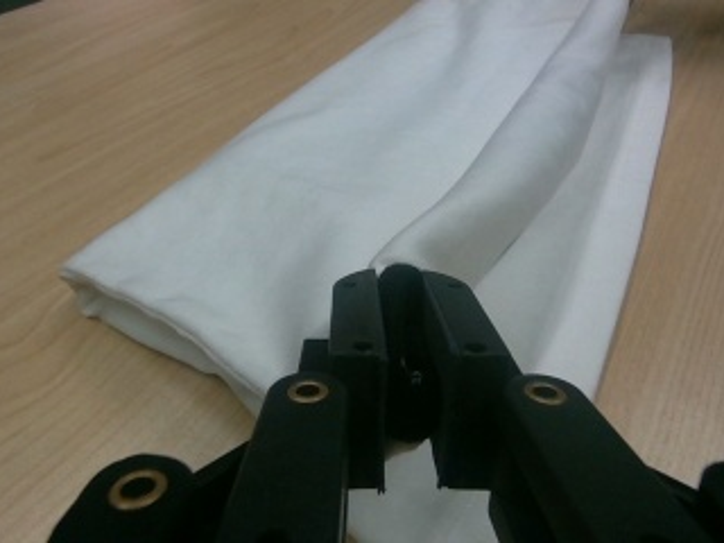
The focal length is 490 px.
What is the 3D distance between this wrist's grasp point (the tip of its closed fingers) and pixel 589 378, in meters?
0.085

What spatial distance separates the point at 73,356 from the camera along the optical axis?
171 millimetres

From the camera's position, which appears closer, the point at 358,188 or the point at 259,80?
the point at 358,188

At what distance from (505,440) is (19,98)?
0.368 meters

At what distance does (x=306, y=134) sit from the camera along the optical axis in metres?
0.242

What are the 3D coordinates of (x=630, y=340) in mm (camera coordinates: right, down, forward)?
(94, 24, 173)

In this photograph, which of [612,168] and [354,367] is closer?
[354,367]

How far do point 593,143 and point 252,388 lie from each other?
0.207 m

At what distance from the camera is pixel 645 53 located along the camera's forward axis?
0.319 metres

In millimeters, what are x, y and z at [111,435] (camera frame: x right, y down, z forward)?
(-78, 51, 150)

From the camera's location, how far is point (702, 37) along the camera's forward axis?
0.342 meters

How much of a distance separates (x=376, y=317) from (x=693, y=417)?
125 millimetres

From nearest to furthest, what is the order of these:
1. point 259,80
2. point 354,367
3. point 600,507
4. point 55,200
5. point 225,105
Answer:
point 600,507 < point 354,367 < point 55,200 < point 225,105 < point 259,80

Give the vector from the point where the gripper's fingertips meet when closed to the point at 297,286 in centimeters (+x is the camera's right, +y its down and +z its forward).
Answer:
(-2.9, -0.2, 5.9)

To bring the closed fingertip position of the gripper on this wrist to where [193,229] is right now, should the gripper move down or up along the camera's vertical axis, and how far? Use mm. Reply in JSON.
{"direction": "up", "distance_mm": 25}

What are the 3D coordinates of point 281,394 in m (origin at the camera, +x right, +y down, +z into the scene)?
(-0.011, 0.017, 0.069)

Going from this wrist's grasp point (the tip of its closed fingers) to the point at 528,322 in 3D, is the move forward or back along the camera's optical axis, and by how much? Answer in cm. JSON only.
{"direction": "forward", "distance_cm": 5.9}

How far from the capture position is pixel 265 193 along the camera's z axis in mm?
212

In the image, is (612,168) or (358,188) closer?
(358,188)

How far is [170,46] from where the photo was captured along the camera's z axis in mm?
361

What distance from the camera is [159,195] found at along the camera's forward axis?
8.42 inches

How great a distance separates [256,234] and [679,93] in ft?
0.862

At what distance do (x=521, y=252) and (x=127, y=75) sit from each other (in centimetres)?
28.6

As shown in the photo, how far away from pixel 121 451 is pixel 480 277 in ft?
0.437

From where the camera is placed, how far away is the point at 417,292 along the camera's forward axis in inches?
4.22

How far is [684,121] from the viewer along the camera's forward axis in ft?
0.887

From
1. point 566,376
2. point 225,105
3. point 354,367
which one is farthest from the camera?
point 225,105
